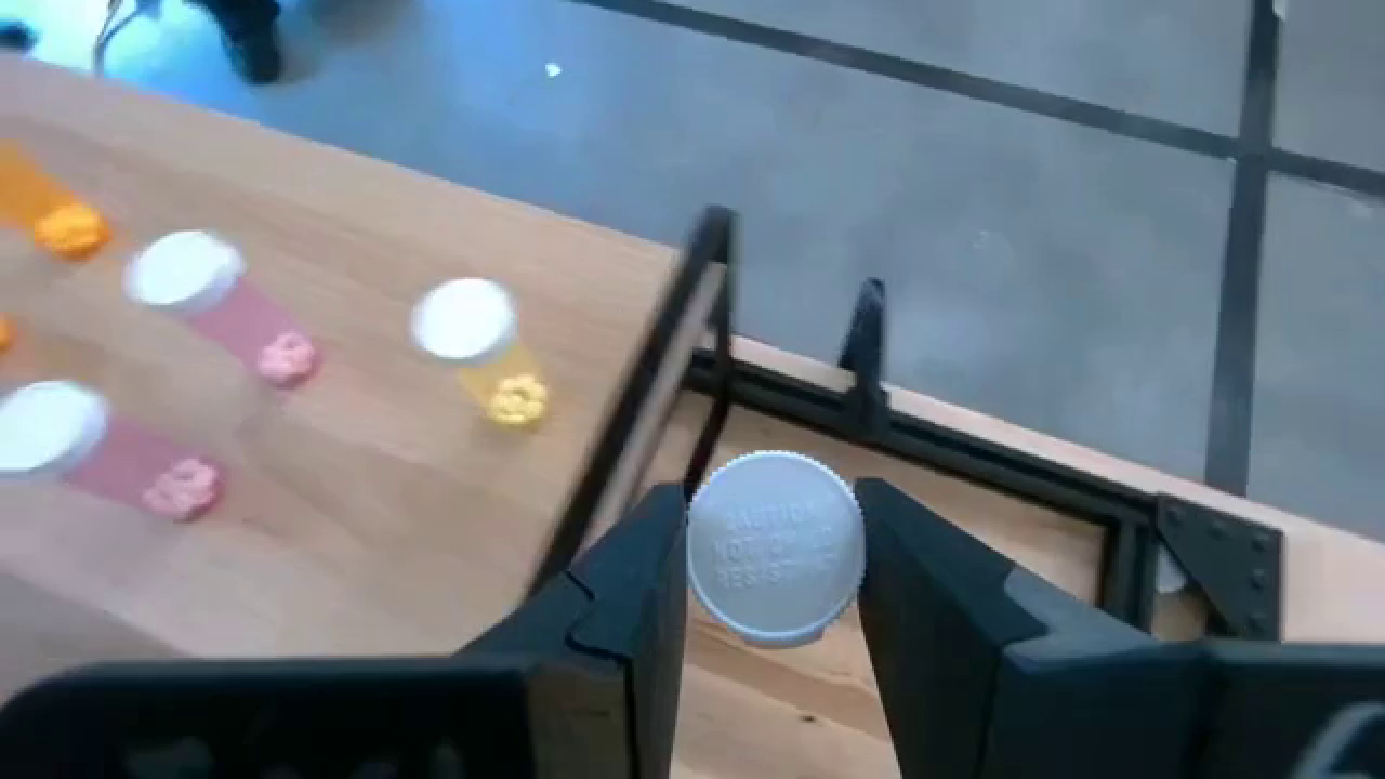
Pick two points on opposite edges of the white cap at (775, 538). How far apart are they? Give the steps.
Physical size ≈ 2.7 cm
Edges: (775, 453), (775, 645)
Size in pixels = 645 − 453 = 192 px
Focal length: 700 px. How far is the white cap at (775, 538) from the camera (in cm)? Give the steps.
Depth = focal length × physical size / size in pixels = 700 × 2.7 / 192 = 9.8 cm
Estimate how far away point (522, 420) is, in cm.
24.5
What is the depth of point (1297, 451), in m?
1.29
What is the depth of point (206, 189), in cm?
29.7
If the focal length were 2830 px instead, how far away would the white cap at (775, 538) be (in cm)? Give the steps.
Depth = focal length × physical size / size in pixels = 2830 × 2.7 / 192 = 39.8 cm
